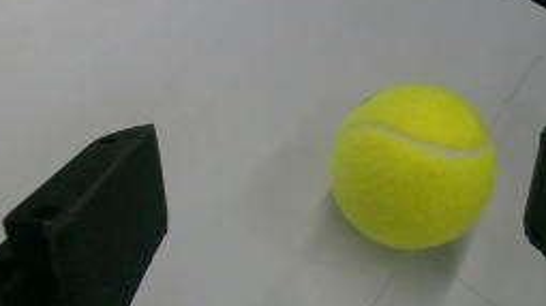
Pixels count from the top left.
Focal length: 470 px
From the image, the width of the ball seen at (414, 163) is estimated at 62 mm.
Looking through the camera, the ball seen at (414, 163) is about 161 mm away.
